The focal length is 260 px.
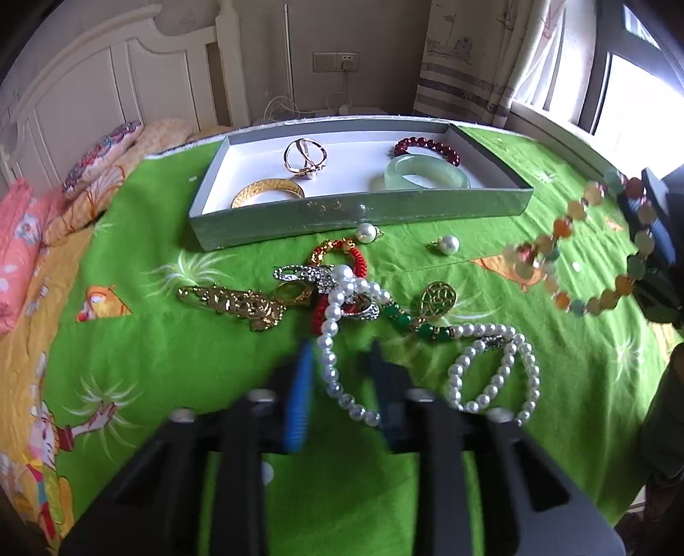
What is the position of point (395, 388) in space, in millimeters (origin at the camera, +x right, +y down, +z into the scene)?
(19, 36, 83)

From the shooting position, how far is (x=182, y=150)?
319 millimetres

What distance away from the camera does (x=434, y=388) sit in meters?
0.117

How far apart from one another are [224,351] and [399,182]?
177 millimetres

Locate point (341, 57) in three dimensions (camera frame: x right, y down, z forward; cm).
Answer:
(0.2, -84.9, 72.8)

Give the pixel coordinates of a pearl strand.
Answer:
(325,341)

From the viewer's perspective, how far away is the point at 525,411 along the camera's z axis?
0.338 ft

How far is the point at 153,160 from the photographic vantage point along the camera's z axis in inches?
11.94

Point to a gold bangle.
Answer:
[267, 192]

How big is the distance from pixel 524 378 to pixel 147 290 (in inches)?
9.82

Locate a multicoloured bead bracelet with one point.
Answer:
[589,252]

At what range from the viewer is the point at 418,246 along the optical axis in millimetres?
178

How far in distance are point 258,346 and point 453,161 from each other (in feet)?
0.889

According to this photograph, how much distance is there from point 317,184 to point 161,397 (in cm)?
20.5

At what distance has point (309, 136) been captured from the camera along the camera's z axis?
277mm

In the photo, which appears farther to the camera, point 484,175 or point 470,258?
point 484,175

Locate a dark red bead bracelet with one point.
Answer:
(429, 143)

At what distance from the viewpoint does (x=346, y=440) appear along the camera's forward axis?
0.103 m

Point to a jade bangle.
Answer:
(423, 173)

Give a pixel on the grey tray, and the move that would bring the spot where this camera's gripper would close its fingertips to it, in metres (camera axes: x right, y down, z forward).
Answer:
[364,213], offset (0.016, -0.082, 0.048)

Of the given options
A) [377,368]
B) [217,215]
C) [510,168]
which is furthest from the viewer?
[510,168]

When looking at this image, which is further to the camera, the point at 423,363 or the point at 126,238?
the point at 126,238

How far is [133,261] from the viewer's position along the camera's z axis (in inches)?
6.68
